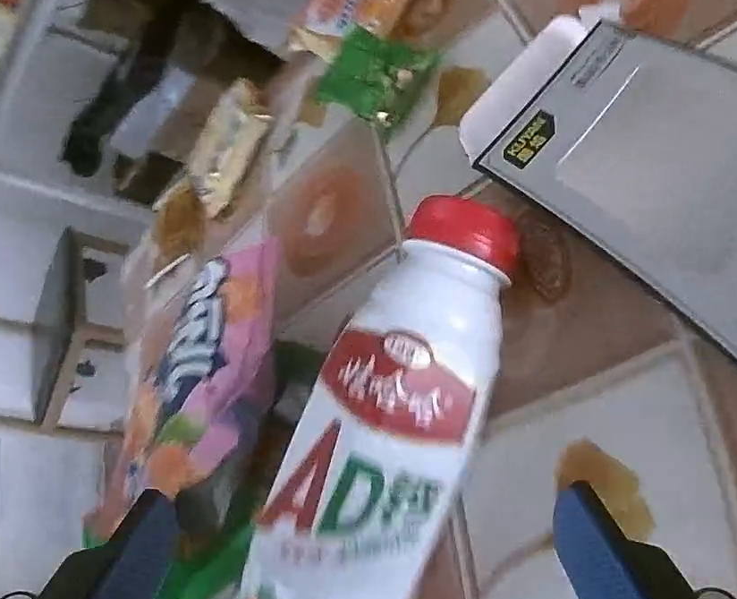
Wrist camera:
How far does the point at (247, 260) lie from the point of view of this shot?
10.5 in

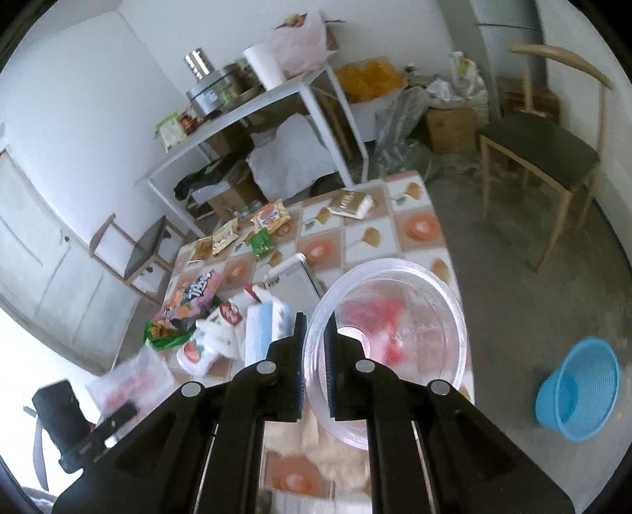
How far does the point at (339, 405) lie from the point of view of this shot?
2.4 in

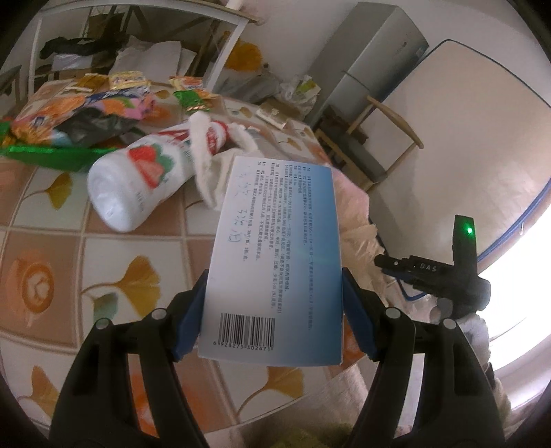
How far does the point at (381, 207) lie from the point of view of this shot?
56.1 in

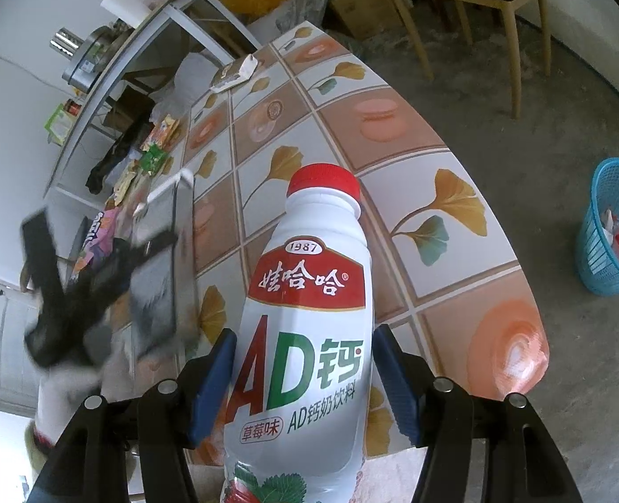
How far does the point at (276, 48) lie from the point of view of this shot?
14.3 in

